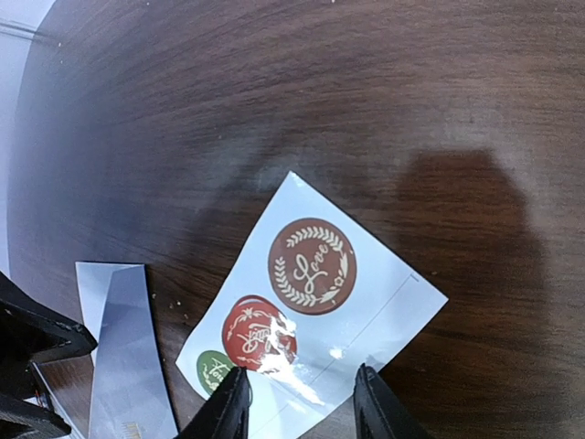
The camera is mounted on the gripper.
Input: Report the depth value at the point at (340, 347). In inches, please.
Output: 3.8 in
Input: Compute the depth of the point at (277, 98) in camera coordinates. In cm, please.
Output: 10.9 cm
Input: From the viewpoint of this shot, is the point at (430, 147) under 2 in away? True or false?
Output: false
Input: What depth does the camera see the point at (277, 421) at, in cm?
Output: 11.1 cm
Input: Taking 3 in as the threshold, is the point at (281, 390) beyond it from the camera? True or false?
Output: true
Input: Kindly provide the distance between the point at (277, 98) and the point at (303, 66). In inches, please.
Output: 0.6 in
